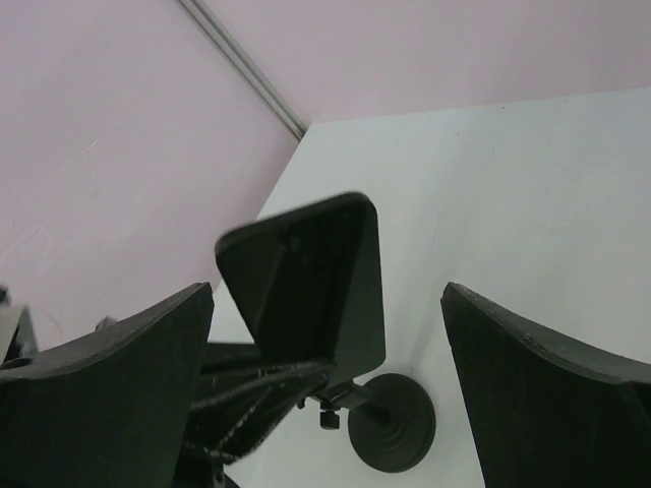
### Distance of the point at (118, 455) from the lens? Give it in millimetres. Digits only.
85

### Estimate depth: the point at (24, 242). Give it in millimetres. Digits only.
630

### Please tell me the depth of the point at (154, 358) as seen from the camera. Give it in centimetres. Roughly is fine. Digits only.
10

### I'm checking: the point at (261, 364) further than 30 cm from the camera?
No

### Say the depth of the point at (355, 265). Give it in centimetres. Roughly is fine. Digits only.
19

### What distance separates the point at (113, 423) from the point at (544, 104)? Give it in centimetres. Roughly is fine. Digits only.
69

